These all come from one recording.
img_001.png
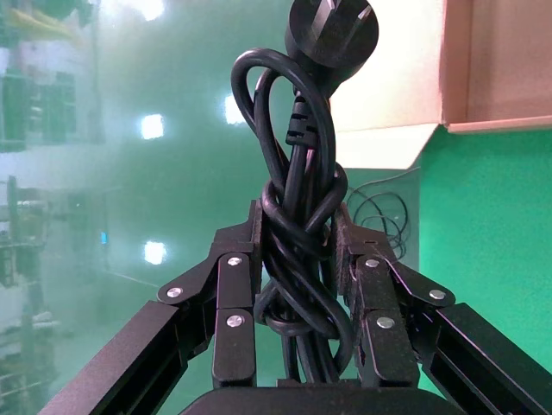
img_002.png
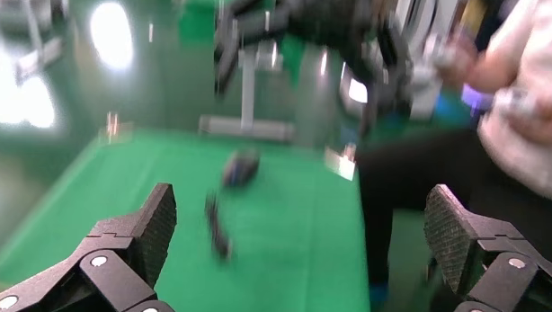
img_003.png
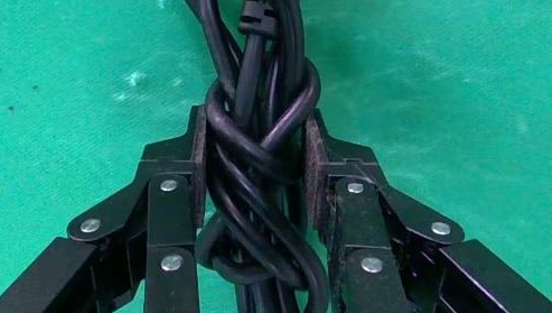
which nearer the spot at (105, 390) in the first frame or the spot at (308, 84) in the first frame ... the spot at (105, 390) in the first frame
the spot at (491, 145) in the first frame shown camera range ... 384 millimeters
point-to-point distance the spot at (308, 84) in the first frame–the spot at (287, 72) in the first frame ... 9 millimeters
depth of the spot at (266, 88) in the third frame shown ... 154 millimeters
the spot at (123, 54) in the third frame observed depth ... 177 millimeters
